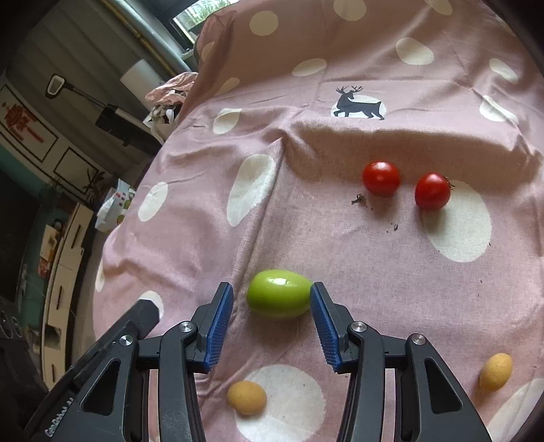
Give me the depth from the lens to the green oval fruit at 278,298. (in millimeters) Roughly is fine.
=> I'd say 120 millimeters.
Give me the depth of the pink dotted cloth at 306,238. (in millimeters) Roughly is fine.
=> I'd say 162 millimeters.
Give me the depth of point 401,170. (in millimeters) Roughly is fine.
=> I'd say 143 millimeters.
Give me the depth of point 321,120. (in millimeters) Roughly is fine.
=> I'd say 164 millimeters.
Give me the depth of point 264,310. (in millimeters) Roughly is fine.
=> I'd say 123 millimeters.
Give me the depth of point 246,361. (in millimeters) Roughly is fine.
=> I'd say 132 millimeters.
